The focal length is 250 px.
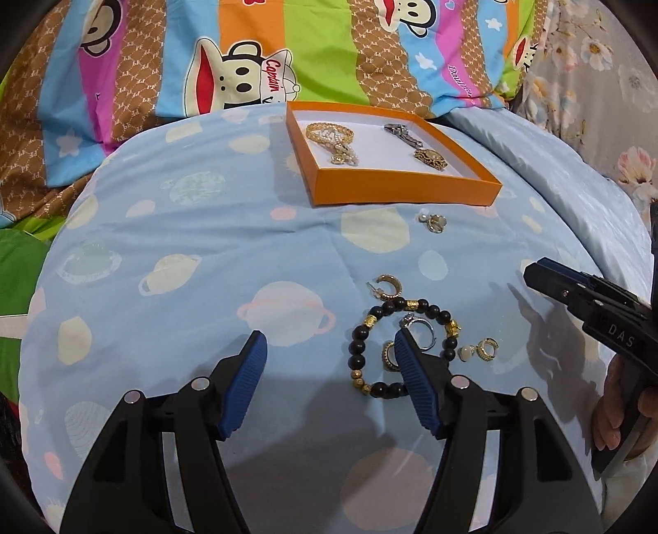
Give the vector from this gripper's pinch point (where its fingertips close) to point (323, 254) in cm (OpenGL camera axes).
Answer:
(-0.4, 4.3, -3.2)

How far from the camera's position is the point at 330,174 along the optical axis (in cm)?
17.0

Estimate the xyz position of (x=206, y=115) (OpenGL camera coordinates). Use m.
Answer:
(-0.185, 0.228, -0.299)

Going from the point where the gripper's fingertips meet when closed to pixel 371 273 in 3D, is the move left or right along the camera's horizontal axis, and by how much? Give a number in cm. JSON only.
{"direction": "right", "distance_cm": 2.7}

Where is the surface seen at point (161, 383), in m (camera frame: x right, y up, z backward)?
(-0.085, -0.059, -0.097)

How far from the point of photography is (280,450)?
0.294ft

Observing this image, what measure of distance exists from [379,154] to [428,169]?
62 mm

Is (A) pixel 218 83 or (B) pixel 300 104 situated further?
(A) pixel 218 83

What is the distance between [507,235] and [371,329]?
0.622 feet

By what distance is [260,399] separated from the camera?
10.3 cm

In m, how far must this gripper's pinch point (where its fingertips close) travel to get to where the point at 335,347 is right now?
0.009

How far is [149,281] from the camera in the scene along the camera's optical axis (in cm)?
13.1

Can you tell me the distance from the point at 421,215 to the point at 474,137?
39.0 cm

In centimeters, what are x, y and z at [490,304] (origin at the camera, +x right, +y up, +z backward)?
(11.6, -2.7, -15.4)

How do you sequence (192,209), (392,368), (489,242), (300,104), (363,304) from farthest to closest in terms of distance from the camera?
(300,104) → (489,242) → (192,209) → (363,304) → (392,368)

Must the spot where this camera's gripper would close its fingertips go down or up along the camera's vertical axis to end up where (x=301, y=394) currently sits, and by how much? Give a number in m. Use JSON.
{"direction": "down", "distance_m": 0.025}

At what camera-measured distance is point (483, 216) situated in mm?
222

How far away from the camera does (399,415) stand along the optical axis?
0.106 metres

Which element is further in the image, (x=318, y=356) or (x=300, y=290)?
(x=300, y=290)

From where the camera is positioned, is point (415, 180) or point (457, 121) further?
point (457, 121)

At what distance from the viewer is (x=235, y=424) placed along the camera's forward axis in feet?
0.225

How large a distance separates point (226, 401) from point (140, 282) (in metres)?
0.112

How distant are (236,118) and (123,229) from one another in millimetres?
230

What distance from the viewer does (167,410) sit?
63 millimetres

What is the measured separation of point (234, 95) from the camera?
0.339 meters

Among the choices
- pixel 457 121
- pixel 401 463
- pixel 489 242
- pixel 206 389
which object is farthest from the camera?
pixel 457 121

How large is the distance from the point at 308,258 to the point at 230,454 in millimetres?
121
